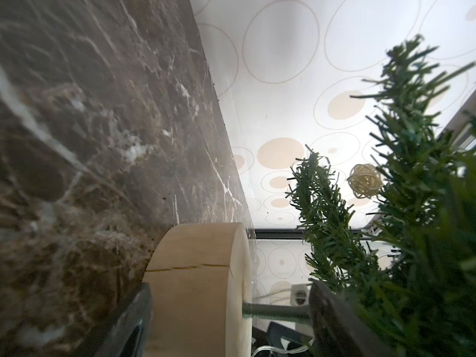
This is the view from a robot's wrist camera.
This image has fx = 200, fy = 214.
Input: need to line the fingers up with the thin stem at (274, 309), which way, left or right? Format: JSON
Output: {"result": "right"}
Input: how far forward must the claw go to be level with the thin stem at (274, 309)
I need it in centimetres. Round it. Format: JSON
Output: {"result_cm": 2}
